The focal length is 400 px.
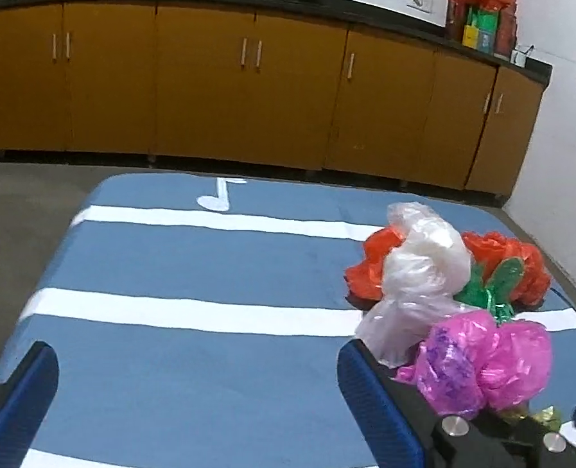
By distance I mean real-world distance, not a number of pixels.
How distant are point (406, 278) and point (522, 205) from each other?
208.9 centimetres

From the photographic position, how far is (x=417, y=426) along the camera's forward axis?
0.251 ft

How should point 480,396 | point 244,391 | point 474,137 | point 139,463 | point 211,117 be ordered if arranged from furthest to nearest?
point 474,137 → point 211,117 → point 244,391 → point 480,396 → point 139,463

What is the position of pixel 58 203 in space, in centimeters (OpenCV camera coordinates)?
(-82.8, -11.9, 126.2)

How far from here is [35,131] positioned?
1391 mm

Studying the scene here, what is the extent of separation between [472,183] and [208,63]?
4.674 feet

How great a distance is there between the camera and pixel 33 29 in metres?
1.160

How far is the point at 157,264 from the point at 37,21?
1476 millimetres

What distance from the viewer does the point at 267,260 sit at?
0.332 metres

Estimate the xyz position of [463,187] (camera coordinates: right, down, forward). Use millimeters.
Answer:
(939, -240, 1926)

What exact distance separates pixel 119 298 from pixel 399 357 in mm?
197

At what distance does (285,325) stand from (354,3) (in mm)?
2074

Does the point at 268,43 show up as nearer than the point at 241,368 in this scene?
No

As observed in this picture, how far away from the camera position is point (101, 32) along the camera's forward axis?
1.248 meters

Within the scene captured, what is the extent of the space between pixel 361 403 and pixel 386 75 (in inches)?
65.93

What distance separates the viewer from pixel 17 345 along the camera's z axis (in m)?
0.199

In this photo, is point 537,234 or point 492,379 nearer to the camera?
point 492,379

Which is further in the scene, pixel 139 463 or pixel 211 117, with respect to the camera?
pixel 211 117

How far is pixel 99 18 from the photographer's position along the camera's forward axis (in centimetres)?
121.7

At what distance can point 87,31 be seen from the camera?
123.0cm

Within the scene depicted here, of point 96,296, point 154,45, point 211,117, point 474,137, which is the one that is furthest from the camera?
point 474,137

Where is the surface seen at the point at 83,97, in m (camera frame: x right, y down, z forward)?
(-0.802, -0.566, 1.371)

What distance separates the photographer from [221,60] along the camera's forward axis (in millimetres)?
1415
